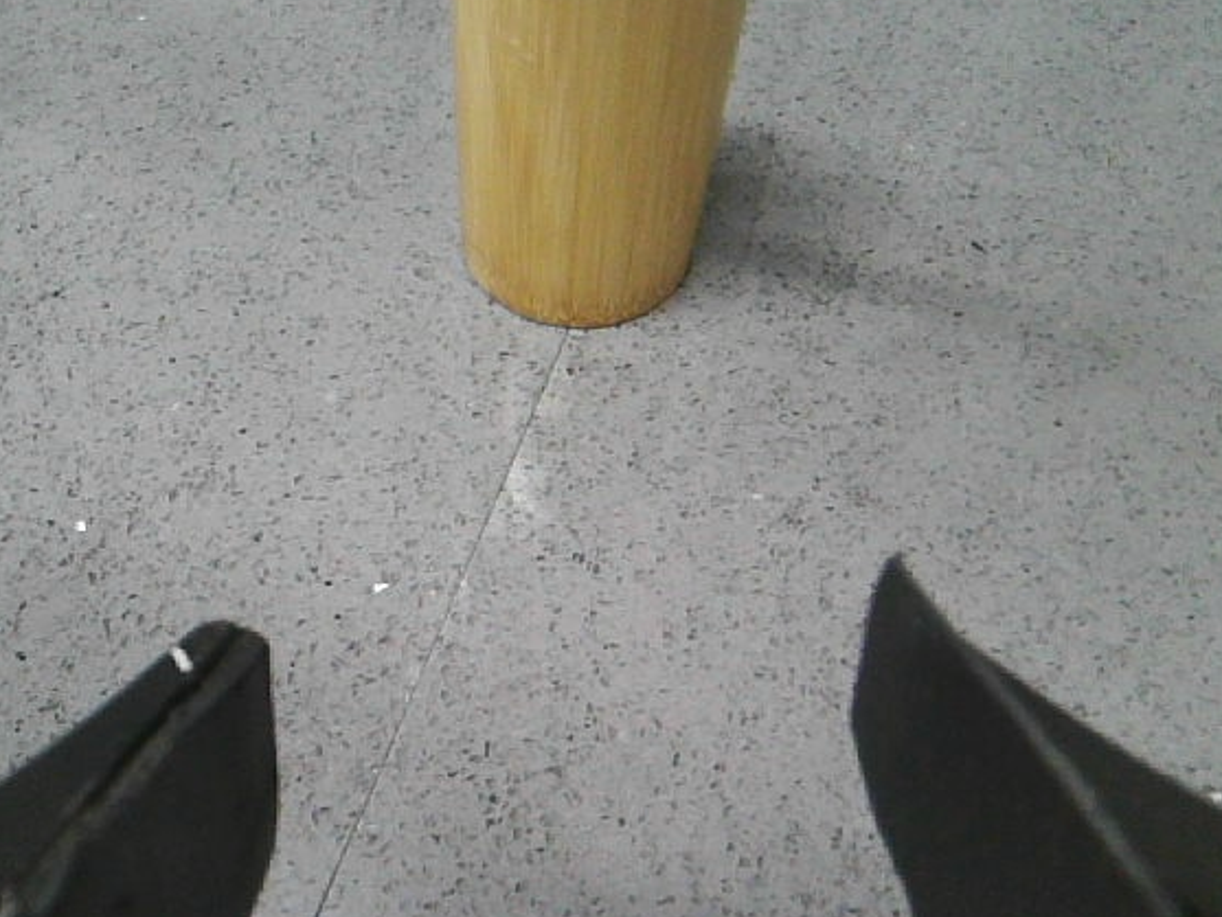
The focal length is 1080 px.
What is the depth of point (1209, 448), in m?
0.33
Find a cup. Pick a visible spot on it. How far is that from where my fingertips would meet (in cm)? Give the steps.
Where the fingertips would meet: at (564, 692), depth ≈ 11.7 cm
Cup: at (595, 49), depth ≈ 26.8 cm
Ahead = object depth - fingertip depth = 26.8 - 11.7 = 15.1 cm
Right of the fingertips ≈ 1.1 cm
Down from the fingertips ≈ -11.8 cm
Distance = √(ahead² + right² + down²) = √(15.1² + 1.1² + (-11.8)²) = 19.2 cm
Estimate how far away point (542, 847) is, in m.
0.26
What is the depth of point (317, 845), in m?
0.26
